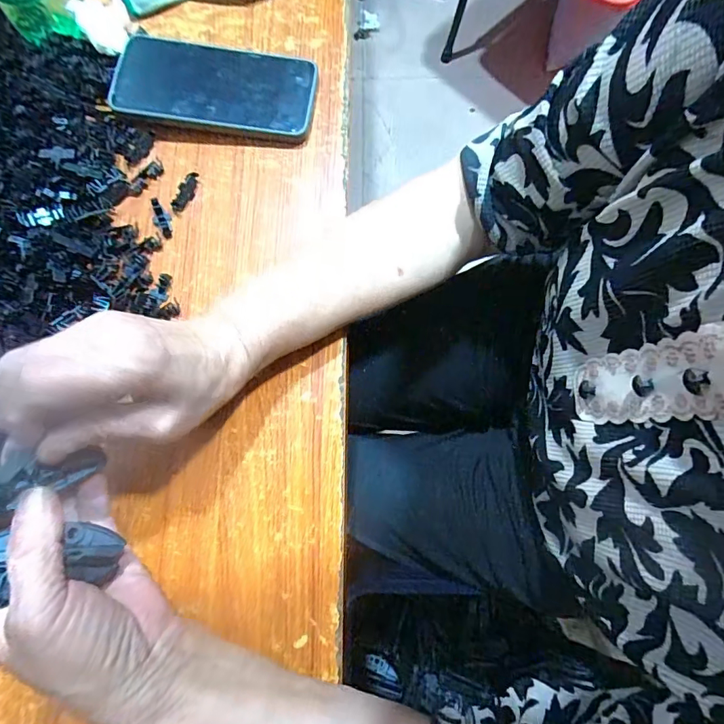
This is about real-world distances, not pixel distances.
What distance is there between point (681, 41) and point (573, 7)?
117.9 centimetres

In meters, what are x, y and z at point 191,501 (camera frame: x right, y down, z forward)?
(-0.119, 0.097, 0.307)

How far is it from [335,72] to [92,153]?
219 millimetres

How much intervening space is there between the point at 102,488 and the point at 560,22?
1.381 meters

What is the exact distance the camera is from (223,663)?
246mm

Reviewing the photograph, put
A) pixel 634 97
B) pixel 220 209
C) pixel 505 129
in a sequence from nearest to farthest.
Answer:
1. pixel 634 97
2. pixel 505 129
3. pixel 220 209

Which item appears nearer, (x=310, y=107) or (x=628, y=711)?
(x=628, y=711)

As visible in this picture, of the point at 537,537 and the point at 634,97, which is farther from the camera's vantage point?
the point at 537,537

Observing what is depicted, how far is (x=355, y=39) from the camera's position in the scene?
46.99 inches

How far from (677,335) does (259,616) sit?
0.292m

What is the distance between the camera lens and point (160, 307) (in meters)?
0.339

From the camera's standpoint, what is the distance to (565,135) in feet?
0.804

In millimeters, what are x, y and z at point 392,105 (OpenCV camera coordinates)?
(78, -666, 1142)

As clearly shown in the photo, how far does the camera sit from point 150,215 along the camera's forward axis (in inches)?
14.14

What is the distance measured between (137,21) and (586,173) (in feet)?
1.389

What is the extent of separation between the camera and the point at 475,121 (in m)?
1.145

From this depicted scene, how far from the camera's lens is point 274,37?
0.402 m

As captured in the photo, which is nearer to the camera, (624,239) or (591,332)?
(624,239)

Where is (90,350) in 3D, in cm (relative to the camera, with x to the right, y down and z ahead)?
(-13.1, -0.5, 21.2)

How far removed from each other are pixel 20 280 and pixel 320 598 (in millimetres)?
315

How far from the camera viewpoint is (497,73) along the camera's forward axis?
1180 millimetres

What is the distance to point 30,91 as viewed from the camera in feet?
1.204

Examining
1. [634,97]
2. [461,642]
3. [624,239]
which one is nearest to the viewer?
[634,97]
